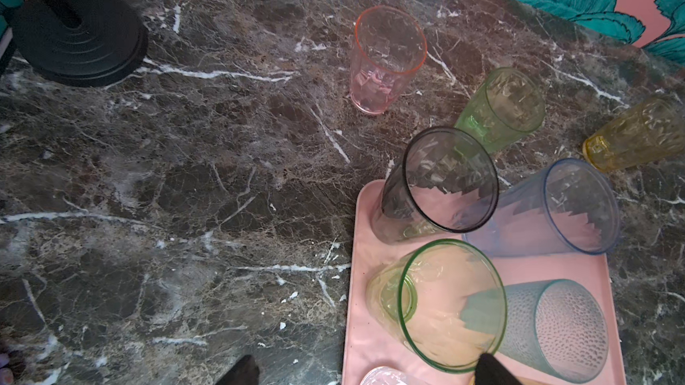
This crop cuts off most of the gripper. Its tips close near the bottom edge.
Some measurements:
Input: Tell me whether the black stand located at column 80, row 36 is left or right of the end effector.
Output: left
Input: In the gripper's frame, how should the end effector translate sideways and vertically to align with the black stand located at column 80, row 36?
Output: left: 29.8 centimeters, up: 11.9 centimeters
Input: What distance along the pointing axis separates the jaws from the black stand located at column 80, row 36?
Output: 27.8 centimeters
